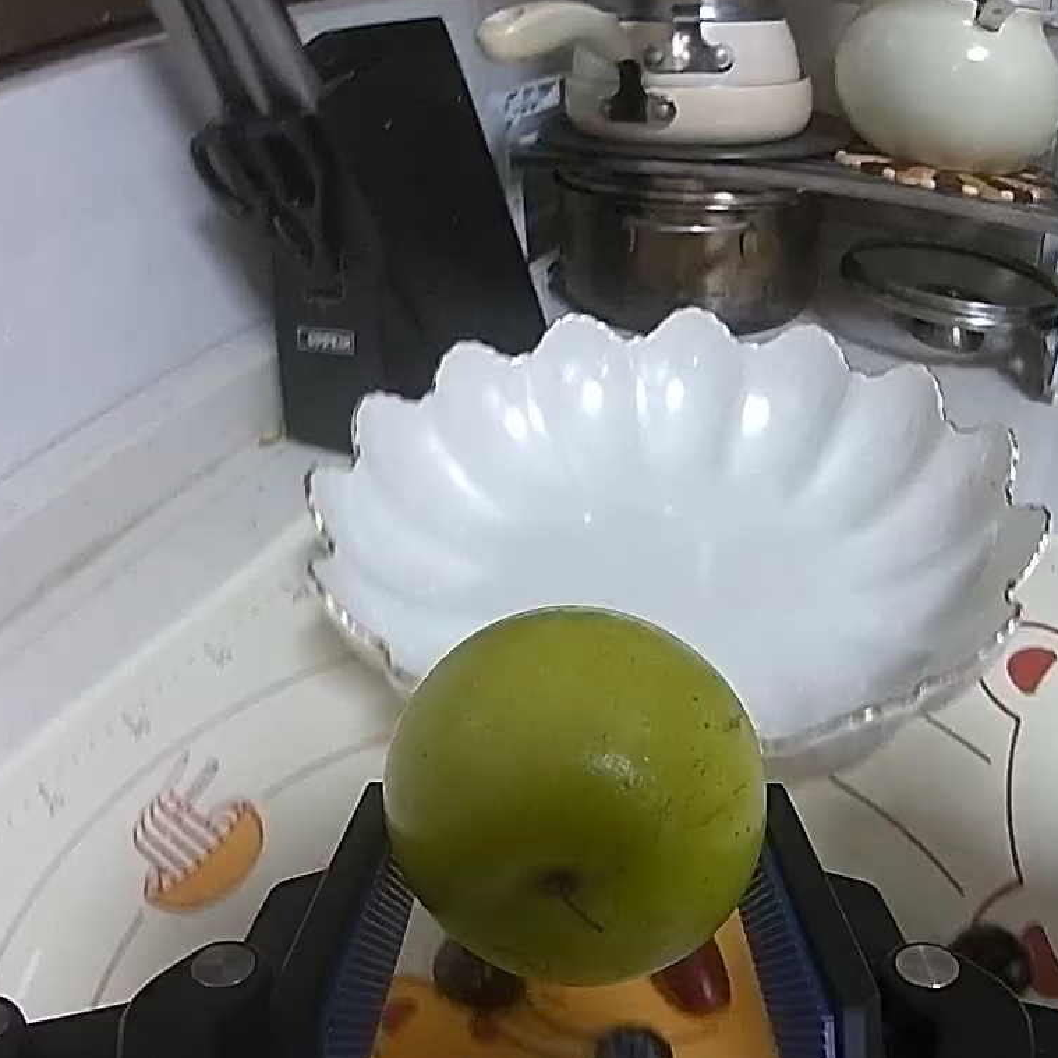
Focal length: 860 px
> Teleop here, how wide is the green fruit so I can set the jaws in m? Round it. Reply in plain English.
The width of the green fruit is 0.04 meters.
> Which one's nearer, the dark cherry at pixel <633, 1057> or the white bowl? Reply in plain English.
Depth-wise, of the dark cherry at pixel <633, 1057> and the white bowl, the nearer is the dark cherry.
